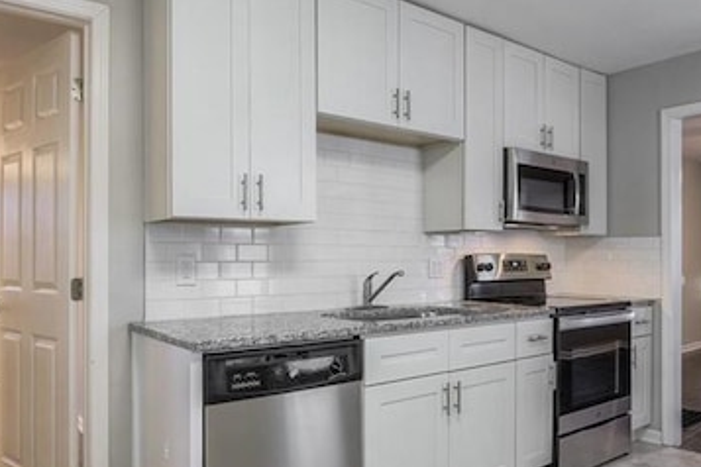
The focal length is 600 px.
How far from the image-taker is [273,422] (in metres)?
2.04

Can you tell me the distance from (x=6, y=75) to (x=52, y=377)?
1442 mm

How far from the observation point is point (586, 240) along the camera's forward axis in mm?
4326

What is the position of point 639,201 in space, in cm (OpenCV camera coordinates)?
(193, -21, 401)

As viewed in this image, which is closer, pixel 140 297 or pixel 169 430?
pixel 169 430

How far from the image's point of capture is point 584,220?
12.8 feet

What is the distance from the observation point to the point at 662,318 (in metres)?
3.82

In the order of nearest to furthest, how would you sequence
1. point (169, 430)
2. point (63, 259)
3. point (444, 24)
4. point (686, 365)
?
point (169, 430)
point (63, 259)
point (444, 24)
point (686, 365)

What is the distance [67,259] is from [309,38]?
1365 mm

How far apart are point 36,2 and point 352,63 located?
1264 millimetres

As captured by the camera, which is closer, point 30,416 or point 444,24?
point 30,416

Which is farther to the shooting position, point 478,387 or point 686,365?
point 686,365

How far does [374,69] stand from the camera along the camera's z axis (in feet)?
9.49

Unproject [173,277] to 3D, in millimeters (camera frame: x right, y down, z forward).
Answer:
(-751, 195, 2577)

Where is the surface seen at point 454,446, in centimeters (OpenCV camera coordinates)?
(47, 96, 261)

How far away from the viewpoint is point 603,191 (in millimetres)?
4148

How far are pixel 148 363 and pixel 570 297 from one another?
9.37 feet

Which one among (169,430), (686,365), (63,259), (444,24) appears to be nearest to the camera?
(169,430)

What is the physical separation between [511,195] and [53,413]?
2562 millimetres

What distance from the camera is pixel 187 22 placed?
7.74 ft

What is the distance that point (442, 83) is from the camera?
10.5ft

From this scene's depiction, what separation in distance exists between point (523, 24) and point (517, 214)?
3.40 feet

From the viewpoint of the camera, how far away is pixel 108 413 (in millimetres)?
2358
